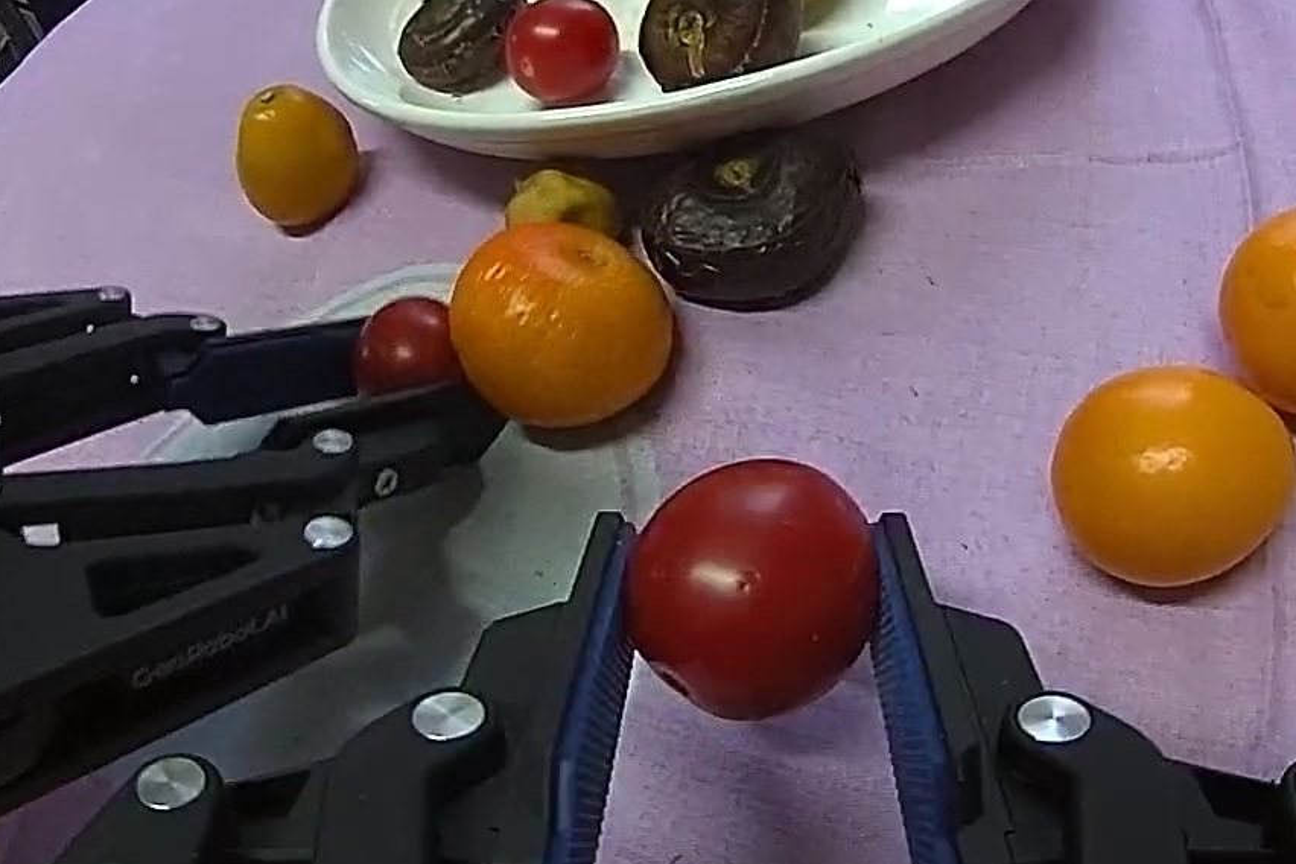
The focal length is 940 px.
If you pan a magnifier upward starting at the photo's bottom edge, which of the cherry tomato at 752,575 or the dark round fruit at 727,12 does it pass over first?
Answer: the cherry tomato
If the lens is focused on the dark round fruit at 727,12, should I tell the photographer to turn the focus farther or nearer to sharpen the cherry tomato at 752,575?
Answer: nearer
If the picture were mirrored top-to-bottom, would the dark round fruit at 727,12 then sit nearer the bottom edge than the cherry tomato at 752,575?
Answer: yes
